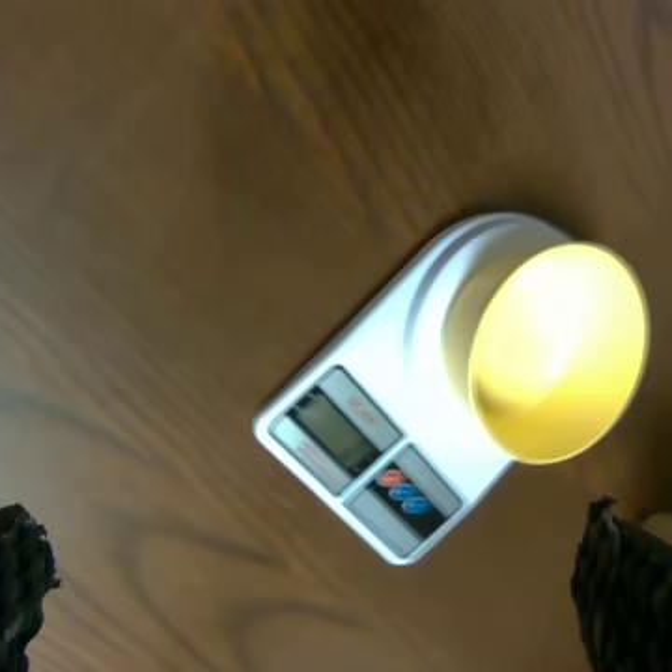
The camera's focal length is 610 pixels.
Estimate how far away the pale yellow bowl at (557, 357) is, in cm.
33.0
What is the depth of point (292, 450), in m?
0.35
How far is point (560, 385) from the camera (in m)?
0.37
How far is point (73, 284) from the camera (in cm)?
29.8
